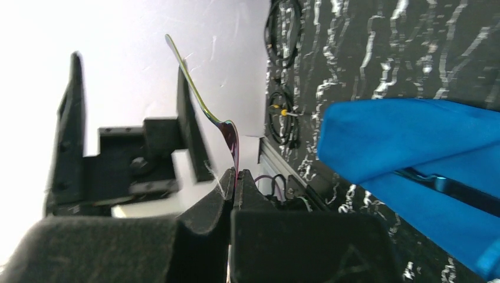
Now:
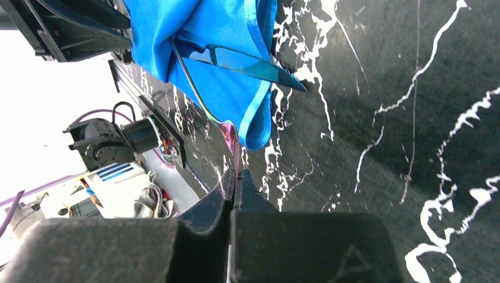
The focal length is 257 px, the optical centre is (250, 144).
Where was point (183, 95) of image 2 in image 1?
[363, 195]
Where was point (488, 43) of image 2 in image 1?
out of view
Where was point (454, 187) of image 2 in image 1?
out of view
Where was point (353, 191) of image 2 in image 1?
out of view
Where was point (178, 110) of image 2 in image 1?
[349, 203]
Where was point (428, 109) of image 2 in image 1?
out of view
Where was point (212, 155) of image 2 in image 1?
hidden
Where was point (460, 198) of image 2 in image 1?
out of view
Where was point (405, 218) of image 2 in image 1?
out of view
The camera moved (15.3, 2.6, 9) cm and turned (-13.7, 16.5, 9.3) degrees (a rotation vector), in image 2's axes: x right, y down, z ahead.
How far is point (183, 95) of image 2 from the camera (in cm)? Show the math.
Match in image 1: (363, 195)
Lens distortion: small
Corrected for the turn = (363, 195) rotated by (13.7, -16.5, -9.3) degrees = (283, 120)
Disparity in x = 283 - 183 = 100 px
Pixels from centre = 283 - 250 = 33 px
Depth = (focal length · move right - pixels from centre · move ahead) / disparity = (257 · 15.3 - 33 · 9) / 100 = (3932.1 - 297) / 100 = 3635.1 / 100 = 36.4 cm
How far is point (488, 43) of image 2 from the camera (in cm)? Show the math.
Match in image 1: out of view, so can't triangulate
Estimated depth ≈ 9.4 cm
